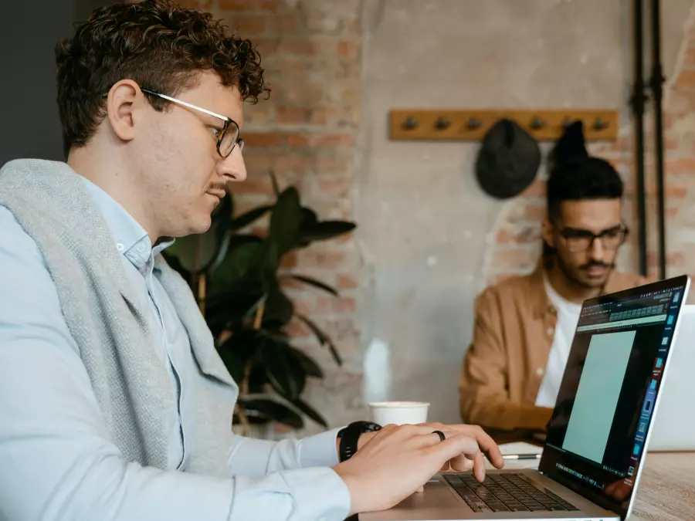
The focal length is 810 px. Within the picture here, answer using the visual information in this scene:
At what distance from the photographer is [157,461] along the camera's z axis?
1137 millimetres

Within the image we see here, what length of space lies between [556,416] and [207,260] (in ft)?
5.64

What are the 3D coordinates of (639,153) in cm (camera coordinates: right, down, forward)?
(127, -47, 348)

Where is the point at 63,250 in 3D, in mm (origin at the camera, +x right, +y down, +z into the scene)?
(-366, -13, 1048)

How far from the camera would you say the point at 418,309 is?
3.45 meters

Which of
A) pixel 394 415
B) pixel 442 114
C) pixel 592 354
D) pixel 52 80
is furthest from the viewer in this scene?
pixel 442 114

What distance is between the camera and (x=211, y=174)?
138 cm

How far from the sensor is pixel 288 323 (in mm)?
3334

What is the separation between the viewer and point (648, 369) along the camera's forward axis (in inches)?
39.7

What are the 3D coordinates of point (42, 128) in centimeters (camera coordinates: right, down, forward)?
(-71, -31, 189)

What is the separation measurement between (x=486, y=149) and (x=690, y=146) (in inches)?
36.0

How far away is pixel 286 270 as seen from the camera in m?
3.41

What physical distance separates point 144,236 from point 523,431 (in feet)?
4.50

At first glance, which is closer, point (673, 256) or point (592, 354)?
point (592, 354)

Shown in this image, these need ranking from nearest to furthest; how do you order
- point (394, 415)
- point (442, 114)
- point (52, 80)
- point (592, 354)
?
point (592, 354)
point (394, 415)
point (52, 80)
point (442, 114)

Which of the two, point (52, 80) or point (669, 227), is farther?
point (669, 227)

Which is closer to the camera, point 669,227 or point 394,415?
point 394,415

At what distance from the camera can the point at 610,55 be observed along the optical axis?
11.6 ft

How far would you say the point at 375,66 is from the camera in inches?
137

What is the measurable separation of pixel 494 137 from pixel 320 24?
90 cm

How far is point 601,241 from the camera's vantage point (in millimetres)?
2781

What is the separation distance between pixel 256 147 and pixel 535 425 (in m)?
1.75

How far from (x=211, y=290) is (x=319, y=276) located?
0.64 meters
